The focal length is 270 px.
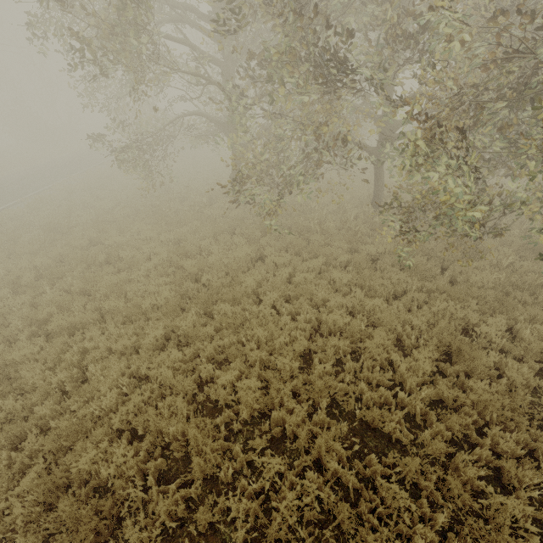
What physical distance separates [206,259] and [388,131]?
8447 mm

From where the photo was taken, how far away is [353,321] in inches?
249

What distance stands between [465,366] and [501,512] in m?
2.56

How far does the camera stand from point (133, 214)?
559 inches

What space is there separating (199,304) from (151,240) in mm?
5309

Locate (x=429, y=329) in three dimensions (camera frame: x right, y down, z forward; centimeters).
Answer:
(371, 136, 637)

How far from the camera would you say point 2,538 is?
4.05 metres

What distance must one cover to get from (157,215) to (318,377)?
11105mm

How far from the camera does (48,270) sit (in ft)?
30.9

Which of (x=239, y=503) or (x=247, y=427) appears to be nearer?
(x=239, y=503)

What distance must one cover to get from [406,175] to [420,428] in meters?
4.79

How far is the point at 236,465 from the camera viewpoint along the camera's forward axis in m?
4.43

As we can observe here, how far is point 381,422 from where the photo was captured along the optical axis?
476cm

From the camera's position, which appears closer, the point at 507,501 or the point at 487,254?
the point at 507,501

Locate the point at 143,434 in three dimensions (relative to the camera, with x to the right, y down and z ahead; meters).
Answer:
(-2.42, 3.09, 5.14)

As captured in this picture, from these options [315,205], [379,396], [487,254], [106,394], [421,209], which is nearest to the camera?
[379,396]

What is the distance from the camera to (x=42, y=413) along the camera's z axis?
17.7 ft

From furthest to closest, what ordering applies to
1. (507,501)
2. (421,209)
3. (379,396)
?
(421,209), (379,396), (507,501)

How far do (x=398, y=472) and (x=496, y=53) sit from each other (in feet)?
24.2

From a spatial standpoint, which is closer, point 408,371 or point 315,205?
point 408,371

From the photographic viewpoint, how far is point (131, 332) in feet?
21.3

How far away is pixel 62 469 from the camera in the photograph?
4.50 metres

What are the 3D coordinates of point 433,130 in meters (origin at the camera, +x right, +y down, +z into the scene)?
(3.23, -2.81, 5.39)
